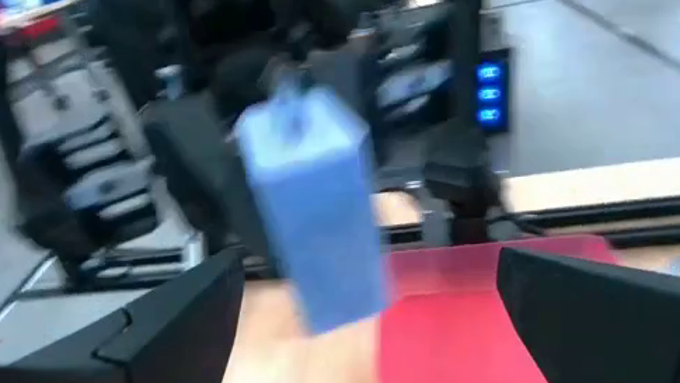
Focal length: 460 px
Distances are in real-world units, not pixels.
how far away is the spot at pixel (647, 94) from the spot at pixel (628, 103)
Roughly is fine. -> The distance is about 0.14 meters.
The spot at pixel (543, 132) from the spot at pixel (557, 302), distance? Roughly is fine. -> About 2.65 meters.
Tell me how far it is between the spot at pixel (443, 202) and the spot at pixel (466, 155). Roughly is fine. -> About 0.10 meters, straight-line.
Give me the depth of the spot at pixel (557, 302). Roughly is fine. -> Estimated at 0.08 meters.
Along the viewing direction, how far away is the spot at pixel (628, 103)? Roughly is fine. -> I'd say 2.56 meters.
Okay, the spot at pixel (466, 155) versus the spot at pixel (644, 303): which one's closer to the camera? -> the spot at pixel (644, 303)
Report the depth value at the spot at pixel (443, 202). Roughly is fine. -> About 0.61 meters.
